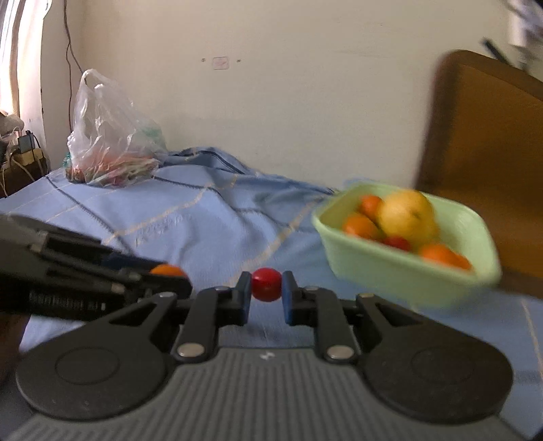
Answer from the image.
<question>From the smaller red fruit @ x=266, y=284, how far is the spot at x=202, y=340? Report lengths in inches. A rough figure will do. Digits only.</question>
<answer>3</answer>
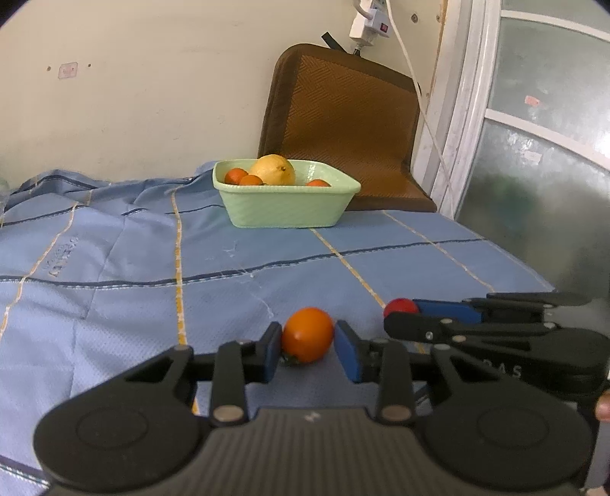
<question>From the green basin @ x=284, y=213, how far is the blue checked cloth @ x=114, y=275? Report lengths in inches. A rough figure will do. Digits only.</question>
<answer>7</answer>
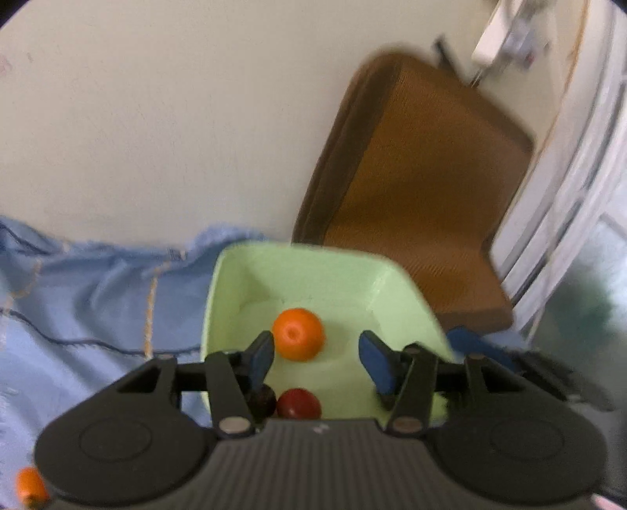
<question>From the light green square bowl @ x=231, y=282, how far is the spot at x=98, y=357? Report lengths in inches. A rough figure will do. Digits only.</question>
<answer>5</answer>
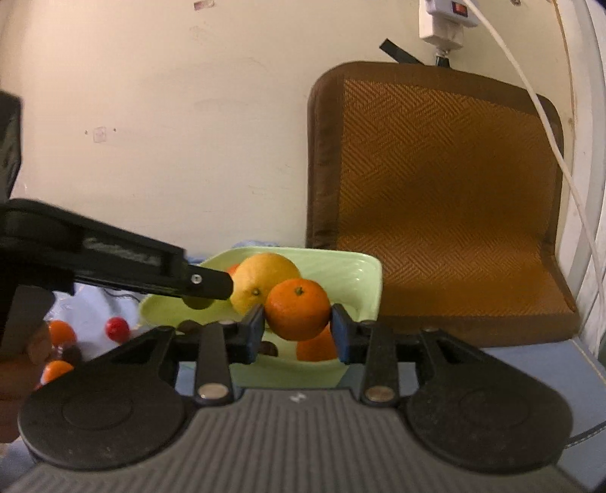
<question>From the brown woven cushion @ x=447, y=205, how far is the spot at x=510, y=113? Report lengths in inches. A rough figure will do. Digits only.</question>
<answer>6</answer>
